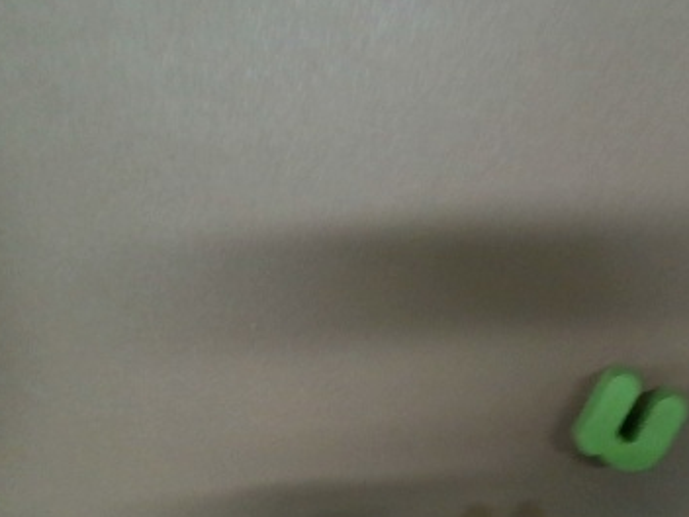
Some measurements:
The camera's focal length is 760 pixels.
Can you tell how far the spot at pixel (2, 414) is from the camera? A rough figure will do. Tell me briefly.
Roughly 21 cm from the viewpoint.
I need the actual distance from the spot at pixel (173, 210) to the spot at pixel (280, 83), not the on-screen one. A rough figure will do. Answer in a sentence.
It's about 4 cm.
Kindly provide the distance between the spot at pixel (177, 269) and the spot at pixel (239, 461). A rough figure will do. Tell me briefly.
5 cm or so.
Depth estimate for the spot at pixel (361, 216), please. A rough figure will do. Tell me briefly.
Around 19 cm.
